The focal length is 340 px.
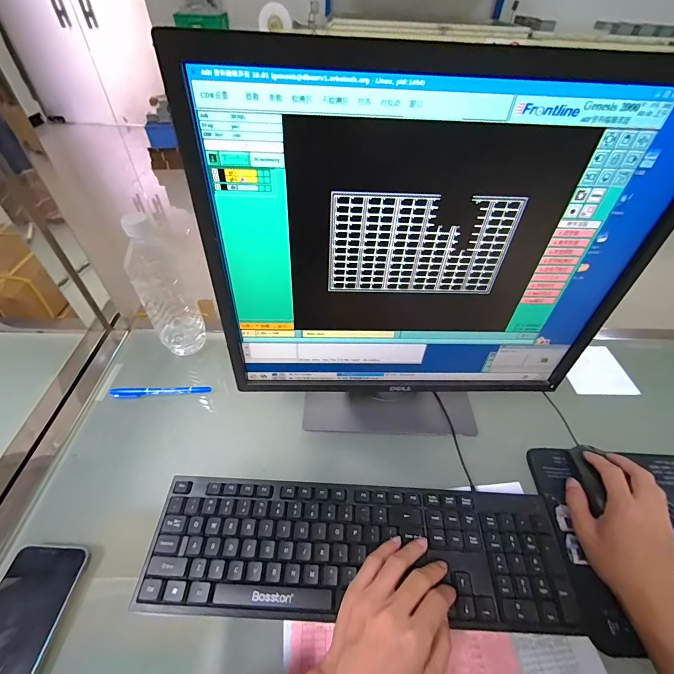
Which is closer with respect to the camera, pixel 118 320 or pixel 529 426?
pixel 529 426

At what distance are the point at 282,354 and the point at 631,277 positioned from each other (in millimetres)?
355

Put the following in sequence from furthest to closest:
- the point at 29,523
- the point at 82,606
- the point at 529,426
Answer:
the point at 529,426 → the point at 29,523 → the point at 82,606

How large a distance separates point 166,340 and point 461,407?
1.550ft

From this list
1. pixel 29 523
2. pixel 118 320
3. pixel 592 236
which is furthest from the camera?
pixel 118 320

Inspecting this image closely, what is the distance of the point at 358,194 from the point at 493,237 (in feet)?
0.413

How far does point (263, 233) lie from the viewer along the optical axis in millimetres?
291

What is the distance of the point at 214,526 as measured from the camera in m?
0.365

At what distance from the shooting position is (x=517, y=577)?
343 millimetres

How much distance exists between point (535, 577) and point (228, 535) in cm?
32.0

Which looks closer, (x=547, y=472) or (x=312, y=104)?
(x=312, y=104)

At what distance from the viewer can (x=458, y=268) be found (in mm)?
316

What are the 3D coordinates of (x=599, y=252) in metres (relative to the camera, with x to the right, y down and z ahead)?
(0.239, -0.077, 0.308)

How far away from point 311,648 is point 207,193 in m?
0.415

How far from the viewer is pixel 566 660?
12.51 inches

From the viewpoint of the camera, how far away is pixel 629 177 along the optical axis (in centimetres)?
26.4

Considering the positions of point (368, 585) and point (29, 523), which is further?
point (29, 523)

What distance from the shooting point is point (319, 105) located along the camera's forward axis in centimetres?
22.8

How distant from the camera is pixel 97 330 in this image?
0.579 metres

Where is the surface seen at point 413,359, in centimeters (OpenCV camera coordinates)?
(9.0, 2.6, 39.6)

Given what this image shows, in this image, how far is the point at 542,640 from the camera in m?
0.327

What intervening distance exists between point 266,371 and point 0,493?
35.5 centimetres

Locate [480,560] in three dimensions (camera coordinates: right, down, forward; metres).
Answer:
(0.151, 0.235, 0.355)
